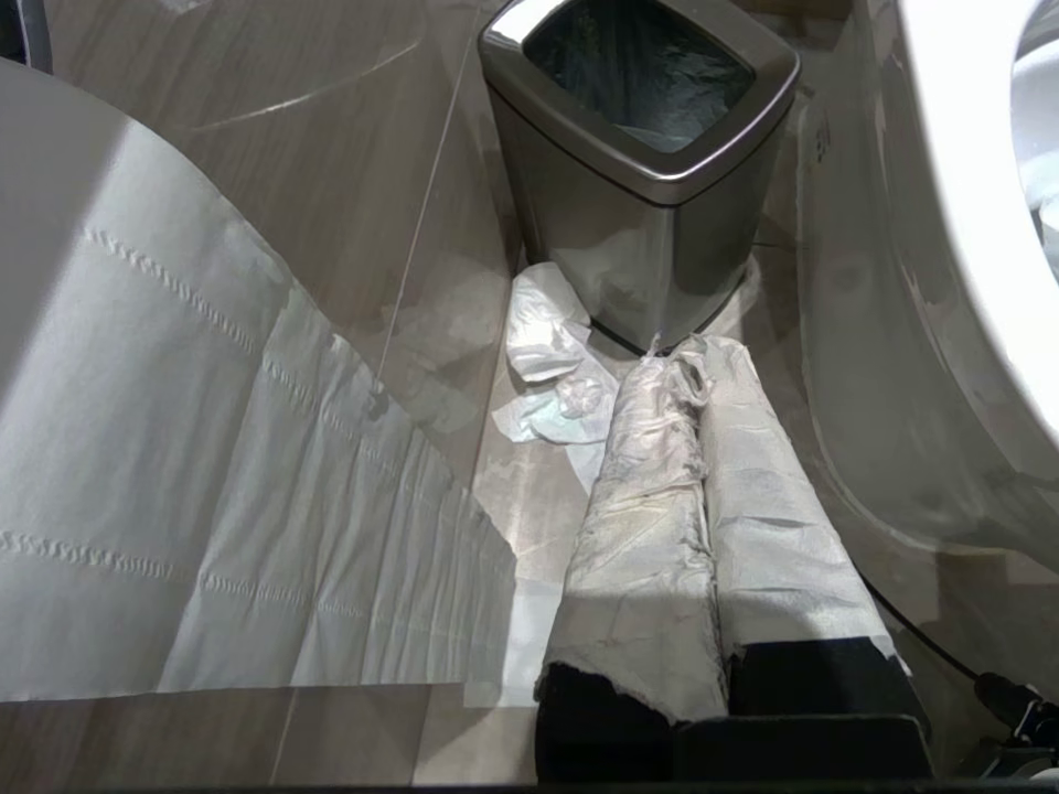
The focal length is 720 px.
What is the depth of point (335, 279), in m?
0.389
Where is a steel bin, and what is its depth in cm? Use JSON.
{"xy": [639, 164], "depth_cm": 50.2}
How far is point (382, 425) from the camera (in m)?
0.249
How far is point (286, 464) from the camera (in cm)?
18.5
